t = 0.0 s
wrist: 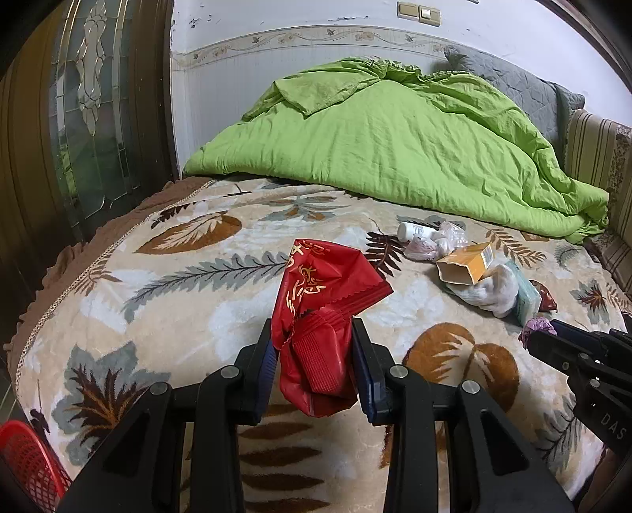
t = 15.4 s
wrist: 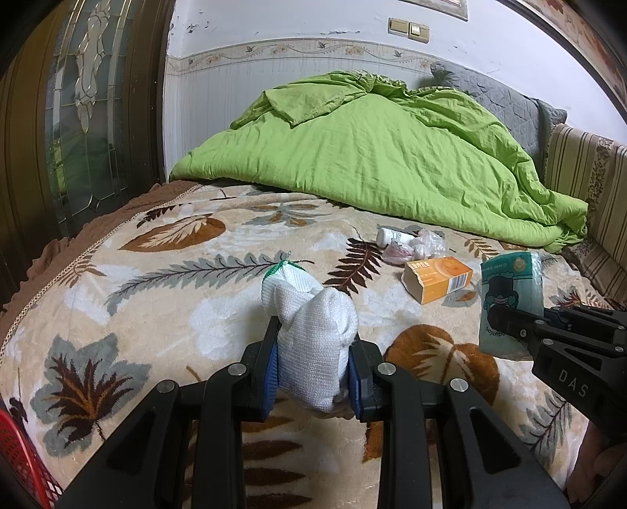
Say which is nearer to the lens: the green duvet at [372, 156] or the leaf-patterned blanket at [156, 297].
The leaf-patterned blanket
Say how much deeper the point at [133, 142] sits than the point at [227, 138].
Approximately 11 centimetres
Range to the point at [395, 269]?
Approximately 31 centimetres
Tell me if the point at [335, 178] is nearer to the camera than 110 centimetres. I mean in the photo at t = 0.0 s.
Yes
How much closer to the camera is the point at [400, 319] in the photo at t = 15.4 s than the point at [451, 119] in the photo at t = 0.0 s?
29 centimetres
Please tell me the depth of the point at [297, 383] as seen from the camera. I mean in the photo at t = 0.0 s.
Approximately 9 centimetres
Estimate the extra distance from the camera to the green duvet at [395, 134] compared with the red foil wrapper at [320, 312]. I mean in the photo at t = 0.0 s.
Approximately 38 centimetres
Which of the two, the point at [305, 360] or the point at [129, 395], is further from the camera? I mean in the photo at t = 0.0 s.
The point at [129, 395]
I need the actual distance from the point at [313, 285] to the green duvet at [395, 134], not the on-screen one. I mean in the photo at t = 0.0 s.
Approximately 52 centimetres
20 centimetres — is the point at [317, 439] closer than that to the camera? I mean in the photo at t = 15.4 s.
Yes
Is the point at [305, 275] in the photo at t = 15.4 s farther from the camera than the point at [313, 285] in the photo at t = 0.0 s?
Yes
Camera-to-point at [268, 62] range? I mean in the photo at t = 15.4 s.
Approximately 69 centimetres
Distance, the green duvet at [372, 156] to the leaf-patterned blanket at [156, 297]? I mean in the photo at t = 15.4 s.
Approximately 50 centimetres
